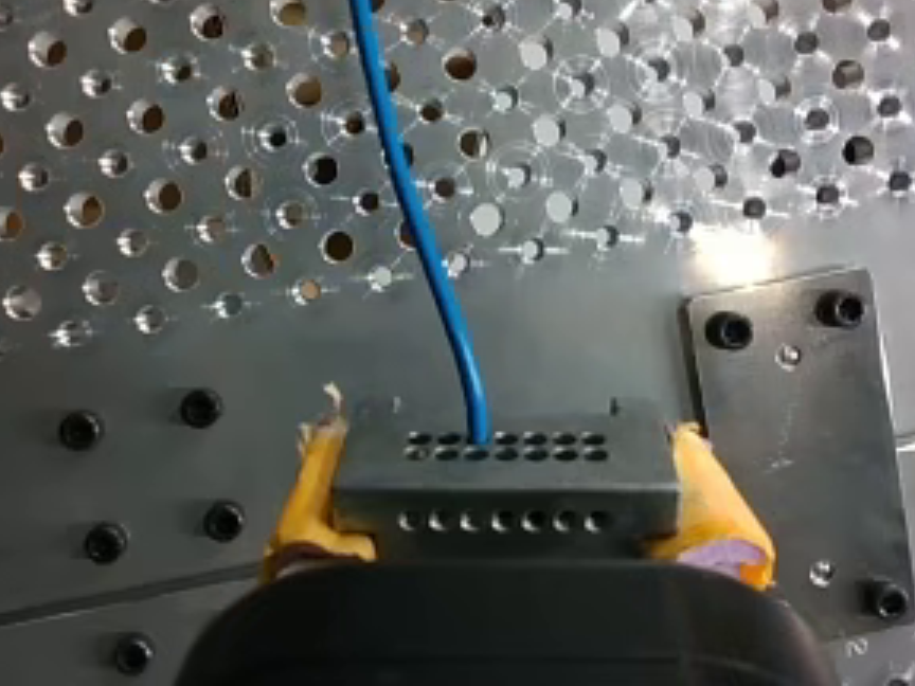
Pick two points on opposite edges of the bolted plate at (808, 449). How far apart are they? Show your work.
Real size ≈ 9.8 cm
Edges: (775, 285), (829, 636)
Apparent size = √((829 - 775)² + (636 - 285)²) = 355 px
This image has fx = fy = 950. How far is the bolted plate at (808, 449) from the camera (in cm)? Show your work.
Distance = focal length × real size / apparent size = 950 × 9.8 / 355 = 26.2 cm
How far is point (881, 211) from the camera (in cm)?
25.9
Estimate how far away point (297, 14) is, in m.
0.24
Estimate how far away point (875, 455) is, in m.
0.26
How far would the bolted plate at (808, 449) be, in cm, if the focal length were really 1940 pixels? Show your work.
Distance = focal length × real size / apparent size = 1940 × 9.8 / 355 = 53.6 cm
